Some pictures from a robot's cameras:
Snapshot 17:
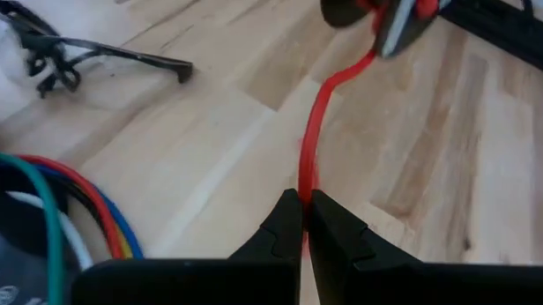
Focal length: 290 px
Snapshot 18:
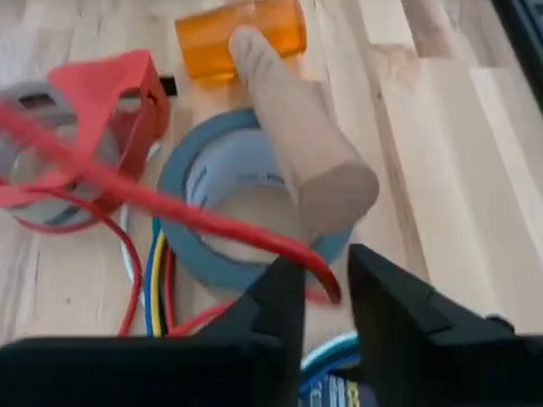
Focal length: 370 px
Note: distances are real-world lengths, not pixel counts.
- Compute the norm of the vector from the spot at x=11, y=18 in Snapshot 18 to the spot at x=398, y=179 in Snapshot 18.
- roughly 0.36 m
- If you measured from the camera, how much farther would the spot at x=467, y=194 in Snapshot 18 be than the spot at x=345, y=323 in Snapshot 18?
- roughly 0.04 m
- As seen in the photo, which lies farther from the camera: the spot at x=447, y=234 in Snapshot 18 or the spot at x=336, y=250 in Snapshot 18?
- the spot at x=447, y=234 in Snapshot 18
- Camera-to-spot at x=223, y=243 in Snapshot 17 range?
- roughly 0.17 m
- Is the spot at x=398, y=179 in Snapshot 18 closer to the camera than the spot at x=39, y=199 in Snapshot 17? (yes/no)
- no
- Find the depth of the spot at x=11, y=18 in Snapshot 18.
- roughly 0.33 m
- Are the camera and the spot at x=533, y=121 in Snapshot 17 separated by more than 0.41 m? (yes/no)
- no
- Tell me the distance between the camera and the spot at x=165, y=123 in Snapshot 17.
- roughly 0.20 m
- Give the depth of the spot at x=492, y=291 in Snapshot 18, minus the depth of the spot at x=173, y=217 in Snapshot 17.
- 0.08 m
